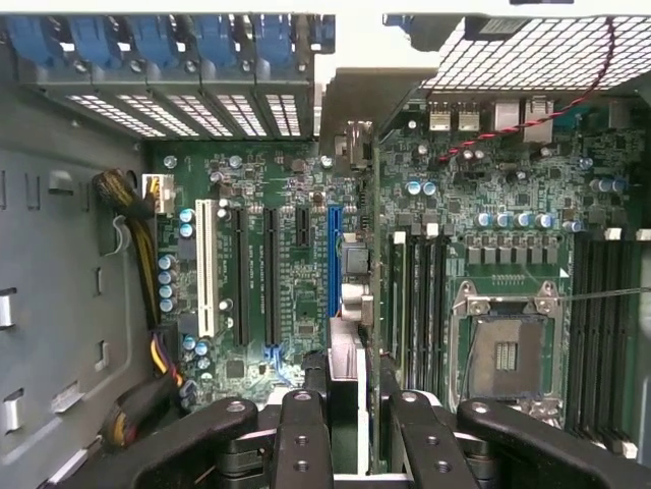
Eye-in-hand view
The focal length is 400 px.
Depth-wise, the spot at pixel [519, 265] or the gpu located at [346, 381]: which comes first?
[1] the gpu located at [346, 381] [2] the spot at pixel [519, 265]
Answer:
1
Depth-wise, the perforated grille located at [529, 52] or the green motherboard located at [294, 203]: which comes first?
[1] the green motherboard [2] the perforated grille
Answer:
2
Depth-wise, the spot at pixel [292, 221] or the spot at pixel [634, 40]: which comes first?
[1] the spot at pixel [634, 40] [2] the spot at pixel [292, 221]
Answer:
1
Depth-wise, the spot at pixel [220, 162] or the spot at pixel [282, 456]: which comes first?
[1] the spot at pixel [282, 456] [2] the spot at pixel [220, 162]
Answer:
1
